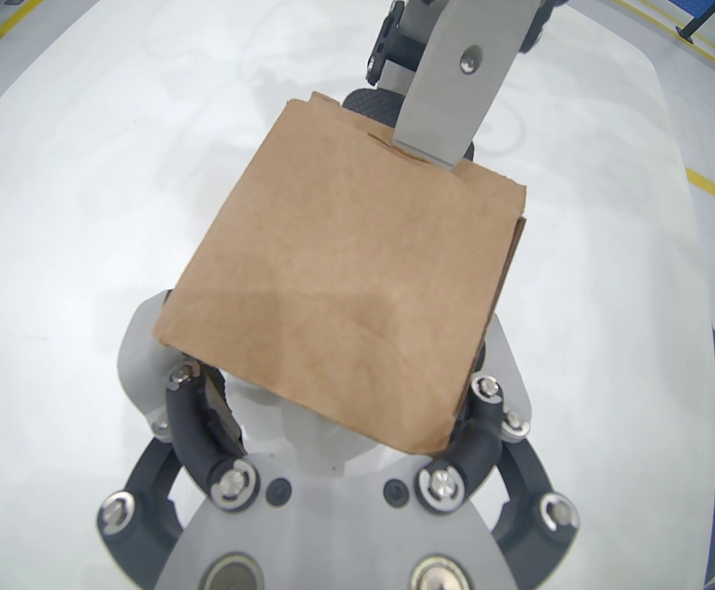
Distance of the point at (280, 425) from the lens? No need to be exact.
Looking through the camera, the point at (280, 425) is about 0.13 m away.
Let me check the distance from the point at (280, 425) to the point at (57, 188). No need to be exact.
The vector from the point at (280, 425) to the point at (57, 188) has a length of 0.19 m.
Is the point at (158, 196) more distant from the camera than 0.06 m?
yes
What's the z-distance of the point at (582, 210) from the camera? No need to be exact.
The z-distance from the camera to the point at (582, 210) is 0.22 m.
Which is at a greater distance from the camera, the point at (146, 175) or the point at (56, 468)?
Of the point at (146, 175) and the point at (56, 468), the one sitting further away is the point at (146, 175).
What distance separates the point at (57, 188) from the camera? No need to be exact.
From the lens, the point at (57, 188) is about 0.14 m away.
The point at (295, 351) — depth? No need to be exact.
The distance between the lens and the point at (295, 351) is 0.07 m.
